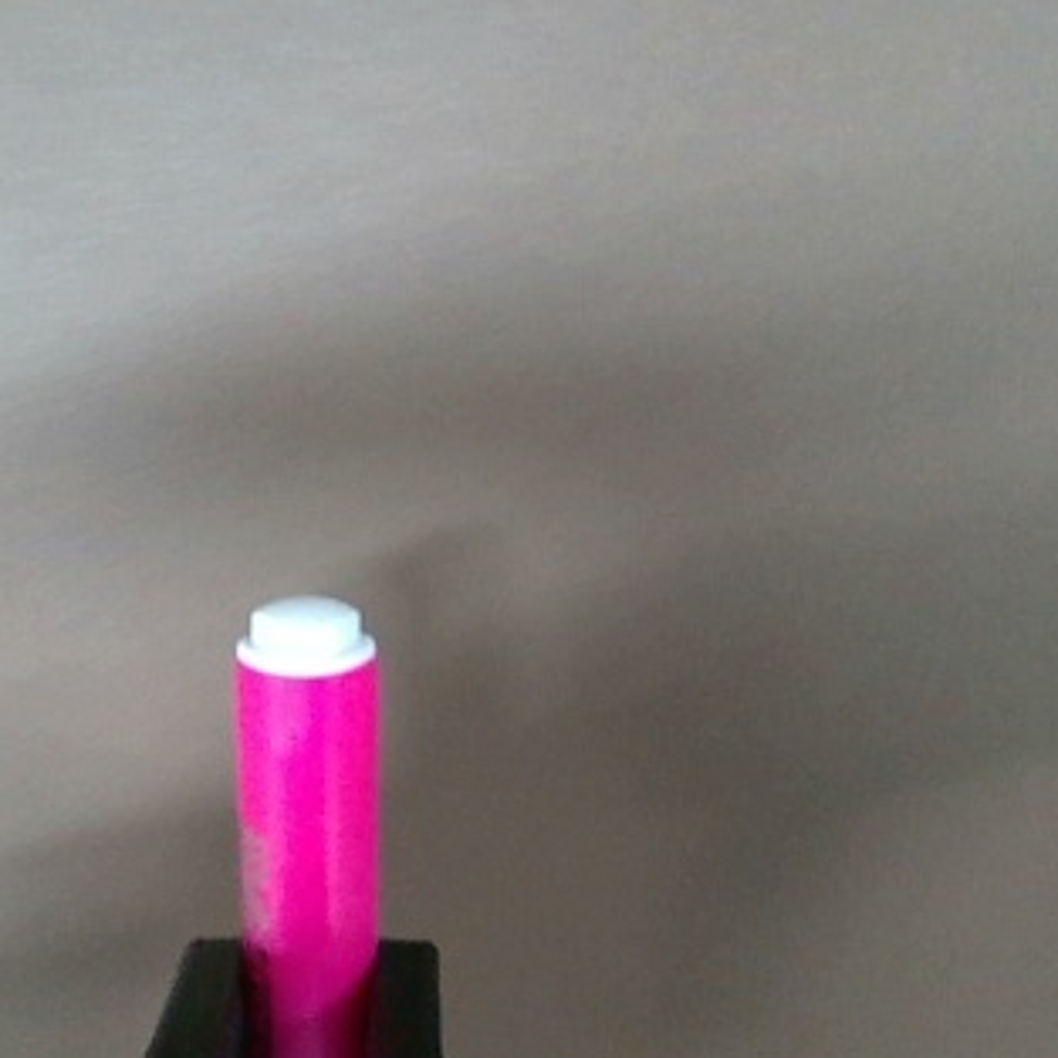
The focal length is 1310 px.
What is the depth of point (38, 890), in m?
0.208
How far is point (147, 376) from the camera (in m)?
0.193
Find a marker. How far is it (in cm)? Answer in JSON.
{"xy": [305, 664], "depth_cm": 14.0}
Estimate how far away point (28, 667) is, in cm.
20.1
